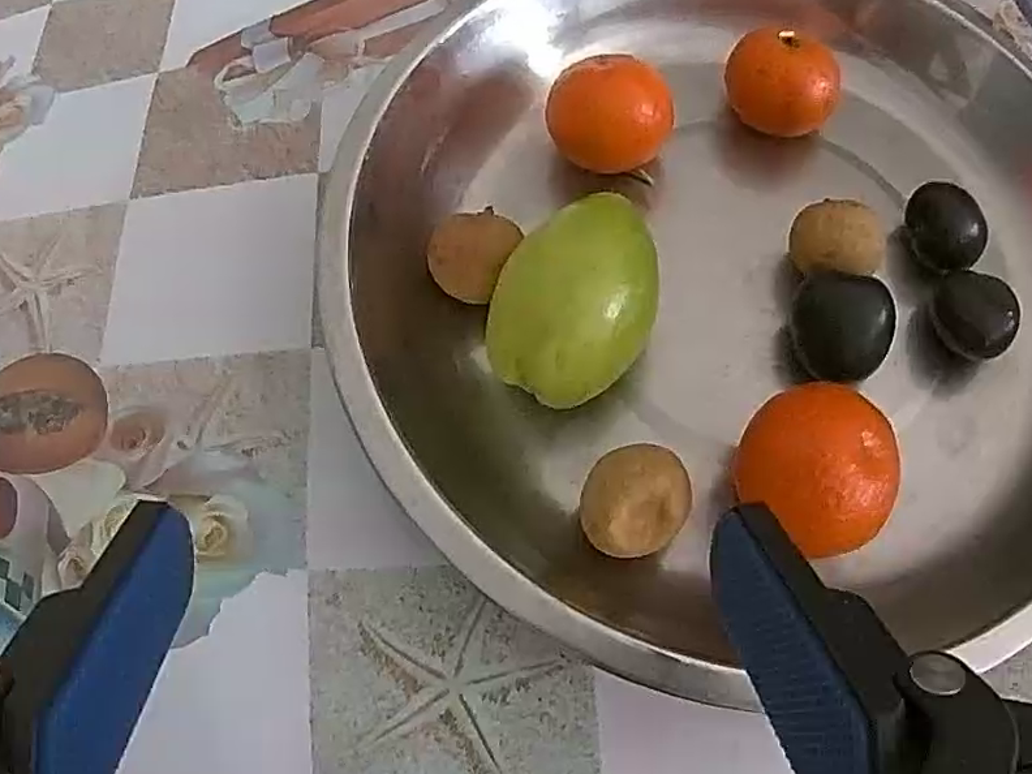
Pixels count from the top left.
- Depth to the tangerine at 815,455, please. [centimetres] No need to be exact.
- Approximately 15 centimetres.
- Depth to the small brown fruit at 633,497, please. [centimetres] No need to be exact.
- Approximately 17 centimetres.
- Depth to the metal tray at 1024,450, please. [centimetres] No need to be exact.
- Approximately 17 centimetres.
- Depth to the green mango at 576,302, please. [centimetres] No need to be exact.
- Approximately 18 centimetres.
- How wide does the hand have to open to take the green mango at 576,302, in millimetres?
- Maybe 37 millimetres.
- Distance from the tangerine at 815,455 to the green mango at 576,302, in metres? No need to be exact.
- They're about 0.06 metres apart.
